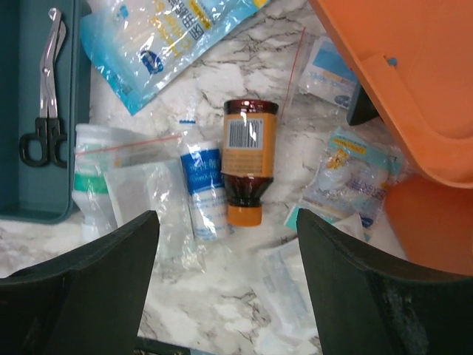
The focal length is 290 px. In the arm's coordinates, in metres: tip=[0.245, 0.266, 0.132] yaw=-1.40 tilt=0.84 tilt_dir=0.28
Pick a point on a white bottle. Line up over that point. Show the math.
White bottle: at (199, 155)
Going straight down, the gripper lands at: (243, 199)
Gap right in the picture ≈ -0.037 m
Gap up in the picture ≈ 0.036 m
Picture right, in the arm's axes = (cos(yaw), sin(yaw)) = (cos(-1.40), sin(-1.40)) = (0.170, -0.985)
Picture up, in the arm's axes = (-sin(yaw), cos(yaw)) = (0.985, 0.170)
Move = gap right × picture right + gap up × picture up = -0.037 × (0.170, -0.985) + 0.036 × (0.985, 0.170) = (0.029, 0.043) m
Goal = tip + move = (0.245, 0.266) + (0.029, 0.043) = (0.274, 0.309) m
Distance to move = √(0.029² + 0.043²) = 0.052 m
Lined up before the move (within 0.02 m)? 0.052 ≥ 0.02, so no
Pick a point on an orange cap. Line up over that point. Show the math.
Orange cap: at (240, 216)
Going straight down, the gripper lands at: (243, 199)
Gap right in the picture ≈ -0.003 m
Gap up in the picture ≈ -0.014 m
Picture right, in the arm's axes = (cos(yaw), sin(yaw)) = (cos(-1.40), sin(-1.40)) = (0.170, -0.985)
Picture up, in the arm's axes = (-sin(yaw), cos(yaw)) = (0.985, 0.170)
Move = gap right × picture right + gap up × picture up = -0.003 × (0.170, -0.985) + (-0.014) × (0.985, 0.170) = (-0.014, 0.001) m
Goal = tip + move = (0.245, 0.266) + (-0.014, 0.001) = (0.231, 0.267) m
Distance to move = √((-0.014)² + 0.001²) = 0.014 m
Lined up before the move (within 0.02 m)? 0.014 < 0.02, so yes
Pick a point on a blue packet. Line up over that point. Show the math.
Blue packet: at (140, 42)
Going straight down, the gripper lands at: (243, 199)
Gap right in the picture ≈ -0.092 m
Gap up in the picture ≈ 0.137 m
Picture right, in the arm's axes = (cos(yaw), sin(yaw)) = (cos(-1.40), sin(-1.40)) = (0.170, -0.985)
Picture up, in the arm's axes = (-sin(yaw), cos(yaw)) = (0.985, 0.170)
Move = gap right × picture right + gap up × picture up = -0.092 × (0.170, -0.985) + 0.137 × (0.985, 0.170) = (0.119, 0.114) m
Goal = tip + move = (0.245, 0.266) + (0.119, 0.114) = (0.364, 0.380) m
Distance to move = √(0.119² + 0.114²) = 0.165 m
Lined up before the move (within 0.02 m)? 0.165 ≥ 0.02, so no
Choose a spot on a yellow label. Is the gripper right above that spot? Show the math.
Yellow label: at (201, 18)
Going straight down, the gripper lands at: (243, 199)
Gap right in the picture ≈ -0.036 m
Gap up in the picture ≈ 0.151 m
Picture right, in the arm's axes = (cos(yaw), sin(yaw)) = (cos(-1.40), sin(-1.40)) = (0.170, -0.985)
Picture up, in the arm's axes = (-sin(yaw), cos(yaw)) = (0.985, 0.170)
Move = gap right × picture right + gap up × picture up = -0.036 × (0.170, -0.985) + 0.151 × (0.985, 0.170) = (0.143, 0.061) m
Goal = tip + move = (0.245, 0.266) + (0.143, 0.061) = (0.388, 0.327) m
Distance to move = √(0.143² + 0.061²) = 0.155 m
Lined up (within 0.02 m)? 0.155 ≥ 0.02, so no
